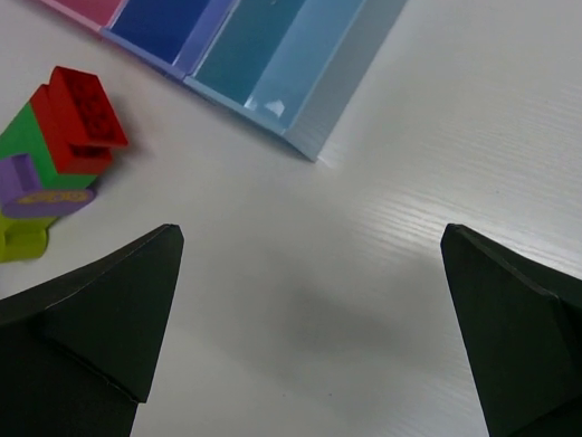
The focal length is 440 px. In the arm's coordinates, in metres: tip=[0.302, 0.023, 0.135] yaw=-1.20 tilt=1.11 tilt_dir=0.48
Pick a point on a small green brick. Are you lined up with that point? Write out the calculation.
Small green brick: at (21, 138)
Where the gripper would land, going straight down: (363, 258)
Error right in the picture ≈ -0.234 m
Error up in the picture ≈ 0.087 m
Picture right, in the arm's axes = (cos(yaw), sin(yaw)) = (cos(-1.20), sin(-1.20)) = (0.362, -0.932)
Picture up, in the arm's axes = (-sin(yaw), cos(yaw)) = (0.932, 0.362)
Move = error right × picture right + error up × picture up = -0.234 × (0.362, -0.932) + 0.087 × (0.932, 0.362) = (-0.004, 0.250) m
Goal = tip + move = (0.302, 0.023) + (-0.004, 0.250) = (0.298, 0.273) m
Length of the move = √((-0.004)² + 0.250²) = 0.250 m
Lined up (within 0.02 m)? 0.250 ≥ 0.02, so no
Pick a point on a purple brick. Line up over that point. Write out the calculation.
Purple brick: at (24, 199)
Where the gripper would land, going straight down: (363, 258)
Error right in the picture ≈ -0.224 m
Error up in the picture ≈ 0.042 m
Picture right, in the arm's axes = (cos(yaw), sin(yaw)) = (cos(-1.20), sin(-1.20)) = (0.362, -0.932)
Picture up, in the arm's axes = (-sin(yaw), cos(yaw)) = (0.932, 0.362)
Move = error right × picture right + error up × picture up = -0.224 × (0.362, -0.932) + 0.042 × (0.932, 0.362) = (-0.042, 0.224) m
Goal = tip + move = (0.302, 0.023) + (-0.042, 0.224) = (0.260, 0.247) m
Length of the move = √((-0.042)² + 0.224²) = 0.228 m
Lined up to begin with (within 0.02 m)? 0.228 ≥ 0.02, so no
